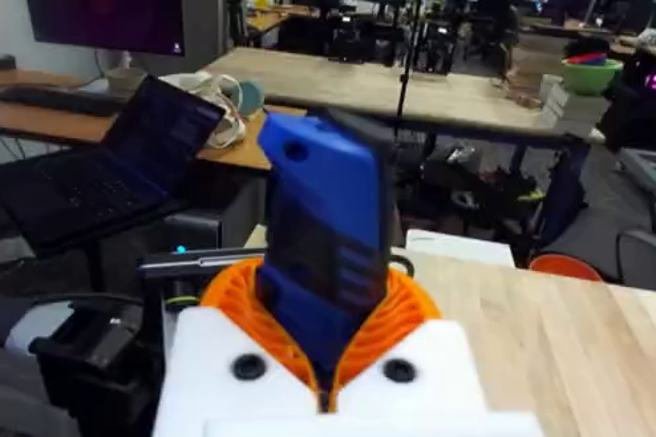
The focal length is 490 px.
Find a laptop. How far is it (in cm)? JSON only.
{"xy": [75, 193], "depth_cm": 92.3}
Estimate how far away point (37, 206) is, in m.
0.88
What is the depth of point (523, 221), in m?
2.68
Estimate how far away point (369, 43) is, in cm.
298.0
